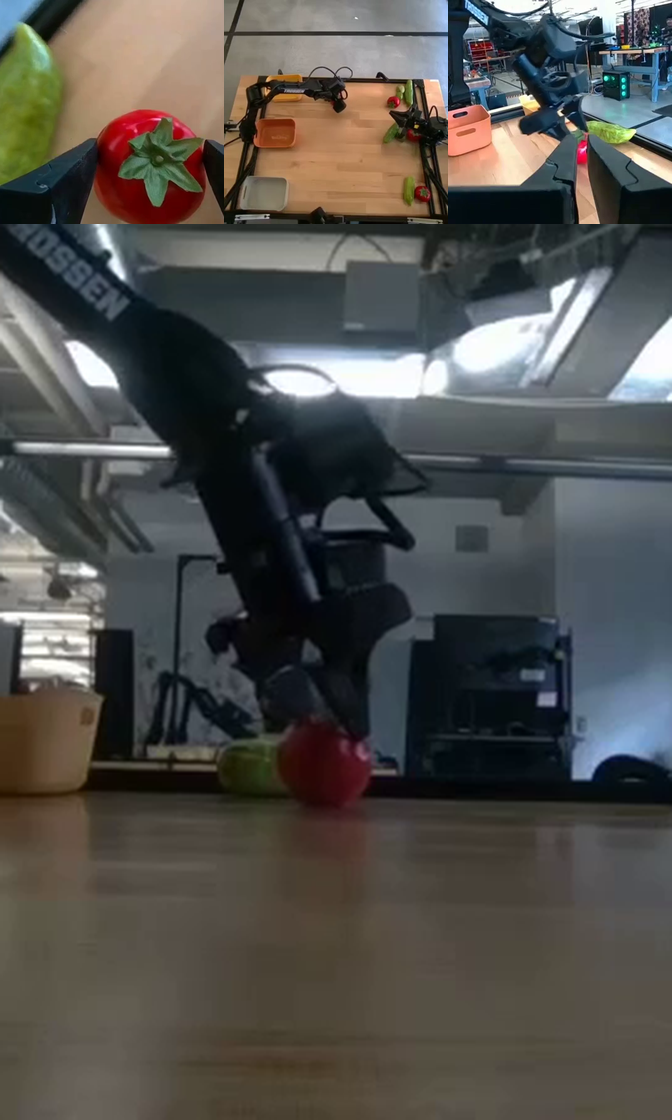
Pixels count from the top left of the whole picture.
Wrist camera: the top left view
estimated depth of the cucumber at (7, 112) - 138 mm.
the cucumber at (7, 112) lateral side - Left.
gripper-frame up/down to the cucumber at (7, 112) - Up by 9 mm.
